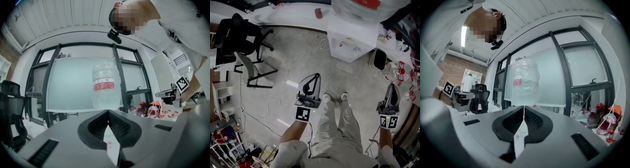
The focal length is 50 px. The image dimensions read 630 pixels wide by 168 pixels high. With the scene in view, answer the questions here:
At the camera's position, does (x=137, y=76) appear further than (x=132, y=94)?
Yes

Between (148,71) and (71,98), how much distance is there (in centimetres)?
204.5

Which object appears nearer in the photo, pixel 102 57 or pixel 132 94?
pixel 132 94

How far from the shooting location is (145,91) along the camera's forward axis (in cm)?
117.1

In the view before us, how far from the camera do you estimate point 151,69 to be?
1.111 m

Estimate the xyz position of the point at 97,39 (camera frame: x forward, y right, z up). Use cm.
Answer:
(124.8, -23.7, 129.5)

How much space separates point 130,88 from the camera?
1156mm

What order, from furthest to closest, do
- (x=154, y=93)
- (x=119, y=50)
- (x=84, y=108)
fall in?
1. (x=119, y=50)
2. (x=154, y=93)
3. (x=84, y=108)

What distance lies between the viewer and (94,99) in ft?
1.382

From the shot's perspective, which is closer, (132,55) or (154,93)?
(154,93)

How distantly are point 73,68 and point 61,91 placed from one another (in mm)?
557

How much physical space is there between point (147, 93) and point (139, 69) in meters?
0.737

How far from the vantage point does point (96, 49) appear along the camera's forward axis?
1327mm

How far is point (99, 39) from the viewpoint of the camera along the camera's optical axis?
4.155ft

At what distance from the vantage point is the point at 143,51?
130.6cm

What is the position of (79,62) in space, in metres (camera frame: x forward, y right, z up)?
(1.111, -0.602, 0.511)

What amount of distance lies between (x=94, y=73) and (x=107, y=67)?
0.402 feet

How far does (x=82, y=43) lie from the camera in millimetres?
1258

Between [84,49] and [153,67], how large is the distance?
1.961 metres

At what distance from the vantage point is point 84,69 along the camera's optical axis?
108.7 centimetres

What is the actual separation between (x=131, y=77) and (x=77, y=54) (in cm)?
153.6

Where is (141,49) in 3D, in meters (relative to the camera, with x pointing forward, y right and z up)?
(1.353, 1.222, 1.182)

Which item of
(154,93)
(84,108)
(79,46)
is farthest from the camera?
(79,46)
